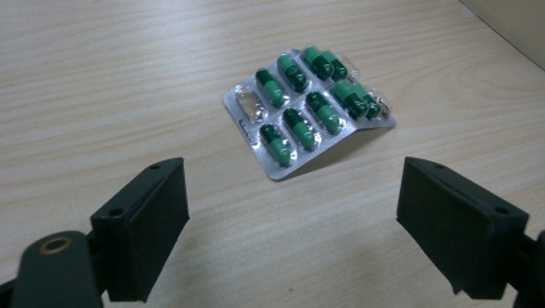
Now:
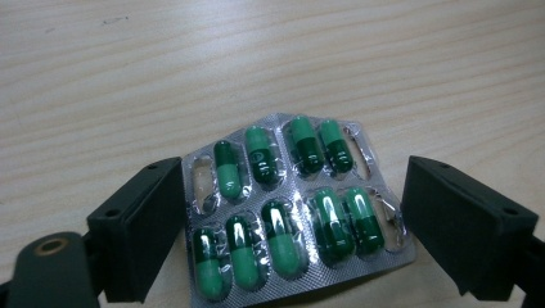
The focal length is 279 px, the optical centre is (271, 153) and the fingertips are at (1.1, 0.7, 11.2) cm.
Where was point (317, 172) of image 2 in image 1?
[329, 78]
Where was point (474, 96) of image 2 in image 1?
[411, 45]
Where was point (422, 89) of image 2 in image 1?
[378, 40]
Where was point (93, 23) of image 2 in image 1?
out of view
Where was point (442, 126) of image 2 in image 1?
[392, 60]
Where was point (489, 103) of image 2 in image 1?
[420, 48]
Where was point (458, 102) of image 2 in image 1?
[401, 47]
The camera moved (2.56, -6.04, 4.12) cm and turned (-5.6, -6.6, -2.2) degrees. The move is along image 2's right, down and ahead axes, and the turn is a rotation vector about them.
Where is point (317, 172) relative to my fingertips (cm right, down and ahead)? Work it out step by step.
Match in image 1: (329, 78)
Lens distortion: small
Without the rotation = (329, 78) rotated by (5.6, 6.6, 2.2) degrees = (370, 48)
Parallax in y = 48 − 172 = -124 px
Pixels from centre = 48 − 153 = -105 px
Depth = (focal length × move down − pixels from centre × move ahead) / parallax = (279 × (-6.04) − (-105) × 4.12) / (-124) = (-1685.16 − (-432.6)) / (-124) = -1252.56 / (-124) = 10.1 cm
Right of the camera = (x − centre x) × depth / focal length = (317 − 271) × 10.1 / 279 = 1.7 cm
Down from the camera = (y − centre y) × depth / focal length = (172 − 153) × 10.1 / 279 = 0.7 cm
From the fingertips = (right, down, depth) − fingertips = (1.7, 0.7, 10.1) − (1.1, 0.7, 11.2) = (0.6, 0.0, -1.1) cm
Is that point where the fingertips would close? yes
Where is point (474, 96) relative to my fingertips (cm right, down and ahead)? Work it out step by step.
Match in image 1: (411, 45)
Lens distortion: small
Without the rotation = (411, 45) rotated by (5.6, 6.6, 2.2) degrees = (467, 10)
Parallax in y = 10 − 96 = -86 px
Pixels from centre = 10 − 153 = -143 px
Depth = (focal length × move down − pixels from centre × move ahead) / parallax = (279 × (-6.04) − (-143) × 4.12) / (-86) = (-1685.16 − (-589.16)) / (-86) = -1096 / (-86) = 12.7 cm
Right of the camera ≈ 9.4 cm
Down from the camera ≈ -2.6 cm
From the fingertips = (right, down, depth) − fingertips = (9.4, -2.6, 12.7) − (1.1, 0.7, 11.2) = (8.3, -3.3, 1.5) cm
Is that point where the fingertips would close? no
